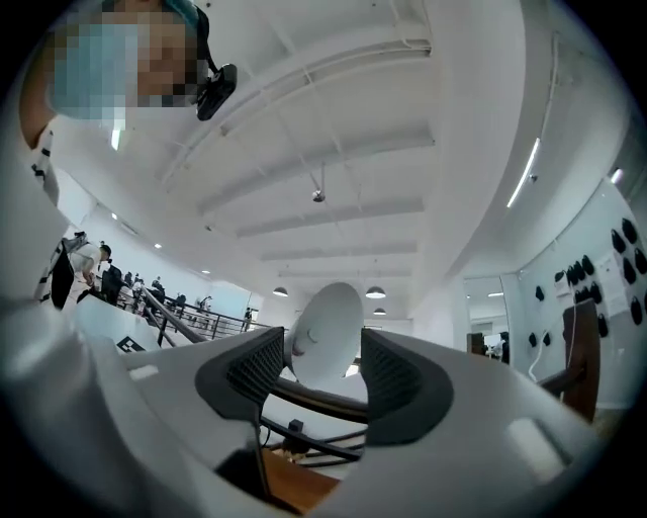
farther object (the point at x=271, y=297 | the point at x=332, y=163): The point at x=271, y=297
line length the point at x=201, y=238 to the point at x=271, y=297: 4.0 meters
measured distance the point at x=386, y=213 to the point at x=397, y=128: 1.9 meters
depth reading for the point at x=397, y=128: 1.8 meters
the point at x=273, y=235 or the point at x=386, y=213 farther away: The point at x=273, y=235
the point at x=388, y=151/the point at x=201, y=238 closer to camera: The point at x=388, y=151
measured distance the point at x=332, y=163 to the point at x=388, y=151: 1.0 meters
